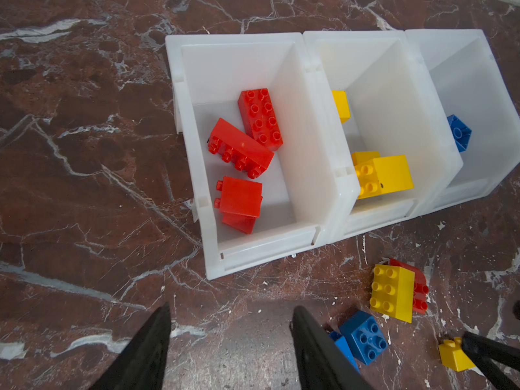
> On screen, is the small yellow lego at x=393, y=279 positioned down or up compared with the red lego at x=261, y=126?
Down
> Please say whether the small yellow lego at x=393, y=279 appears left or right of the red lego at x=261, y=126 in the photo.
Right
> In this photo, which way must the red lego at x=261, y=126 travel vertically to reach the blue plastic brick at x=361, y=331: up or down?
Down
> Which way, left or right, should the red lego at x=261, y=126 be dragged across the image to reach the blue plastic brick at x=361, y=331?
Right
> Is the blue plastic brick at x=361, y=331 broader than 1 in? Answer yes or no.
Yes
